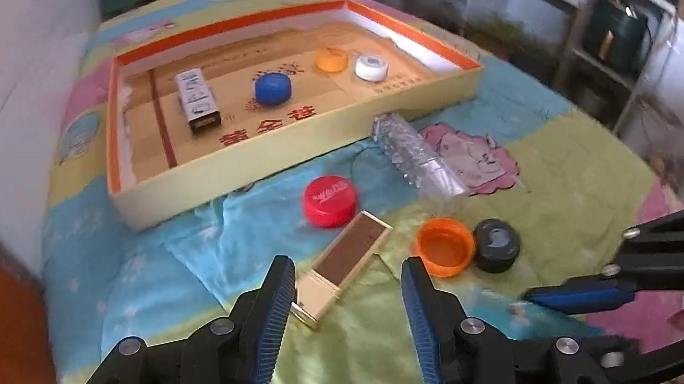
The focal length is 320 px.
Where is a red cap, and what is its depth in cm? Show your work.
Position in the image: (331, 201)
Edges: (301, 202), (359, 202)
Span in pixels = 359 - 301 = 58 px
Actual span ≈ 3.2 cm
Depth = focal length · actual span / span in pixels = 320 · 3.2 / 58 = 17.7 cm
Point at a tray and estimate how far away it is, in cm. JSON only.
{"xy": [231, 184], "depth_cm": 18.1}
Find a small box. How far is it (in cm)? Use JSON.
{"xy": [198, 103], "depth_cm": 22.4}
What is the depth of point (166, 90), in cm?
26.0
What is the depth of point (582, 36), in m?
0.946
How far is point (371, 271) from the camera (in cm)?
15.8
